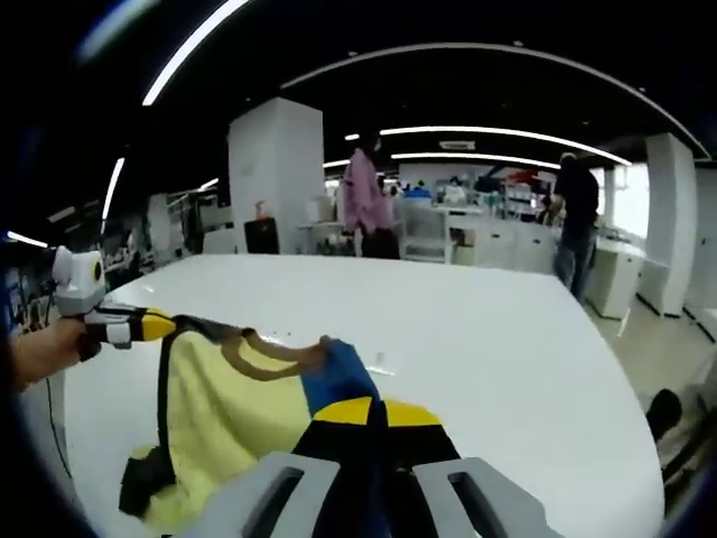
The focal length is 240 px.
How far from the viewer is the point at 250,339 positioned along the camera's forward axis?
20.9 centimetres

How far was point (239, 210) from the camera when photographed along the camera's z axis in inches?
108.65

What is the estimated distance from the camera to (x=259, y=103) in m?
2.161

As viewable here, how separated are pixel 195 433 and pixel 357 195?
1.738m

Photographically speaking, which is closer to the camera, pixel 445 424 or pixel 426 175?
pixel 445 424

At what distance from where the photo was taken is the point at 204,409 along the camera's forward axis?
13.7 cm

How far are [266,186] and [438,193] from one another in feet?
13.224

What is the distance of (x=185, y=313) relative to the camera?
565mm

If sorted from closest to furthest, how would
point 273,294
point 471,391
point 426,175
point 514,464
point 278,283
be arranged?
1. point 514,464
2. point 471,391
3. point 273,294
4. point 278,283
5. point 426,175

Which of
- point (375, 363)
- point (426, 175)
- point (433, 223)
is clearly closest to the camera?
point (375, 363)

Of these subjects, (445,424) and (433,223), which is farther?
(433,223)

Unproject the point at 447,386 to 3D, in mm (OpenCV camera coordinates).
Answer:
(111, 142, 313)

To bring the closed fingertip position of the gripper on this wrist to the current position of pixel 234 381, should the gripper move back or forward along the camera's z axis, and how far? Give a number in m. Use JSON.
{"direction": "forward", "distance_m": 0.028}

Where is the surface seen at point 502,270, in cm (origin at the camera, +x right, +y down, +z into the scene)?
(47.4, -6.4, 76.7)

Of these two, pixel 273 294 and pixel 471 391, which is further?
pixel 273 294

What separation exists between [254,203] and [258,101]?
1459mm

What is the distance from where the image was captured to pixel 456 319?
0.485 metres

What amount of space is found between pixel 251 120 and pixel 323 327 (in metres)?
3.272

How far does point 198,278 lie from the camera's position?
2.957 ft

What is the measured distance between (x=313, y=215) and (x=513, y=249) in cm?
219.5

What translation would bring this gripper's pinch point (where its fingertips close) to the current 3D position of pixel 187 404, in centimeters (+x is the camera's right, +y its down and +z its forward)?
(-16.8, 4.3, 1.2)

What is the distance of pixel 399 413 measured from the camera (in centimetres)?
9.3

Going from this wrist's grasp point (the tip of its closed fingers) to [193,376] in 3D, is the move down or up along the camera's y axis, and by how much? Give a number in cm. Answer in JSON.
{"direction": "down", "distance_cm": 2.4}

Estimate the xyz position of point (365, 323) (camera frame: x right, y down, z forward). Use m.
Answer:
(-0.011, 0.074, 0.498)

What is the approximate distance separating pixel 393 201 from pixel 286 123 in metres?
1.823

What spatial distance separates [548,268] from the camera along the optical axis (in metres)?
1.727

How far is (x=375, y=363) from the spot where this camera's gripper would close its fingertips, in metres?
0.258
